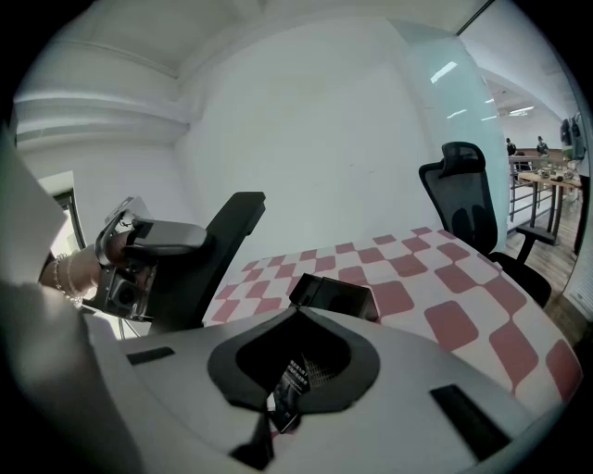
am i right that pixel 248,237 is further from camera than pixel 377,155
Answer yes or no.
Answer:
yes
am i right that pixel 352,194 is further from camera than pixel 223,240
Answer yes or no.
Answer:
yes
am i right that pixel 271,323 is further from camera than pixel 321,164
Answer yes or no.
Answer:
no
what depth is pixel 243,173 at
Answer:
40.6 inches
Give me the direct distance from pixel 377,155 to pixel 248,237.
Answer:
48.1 inches
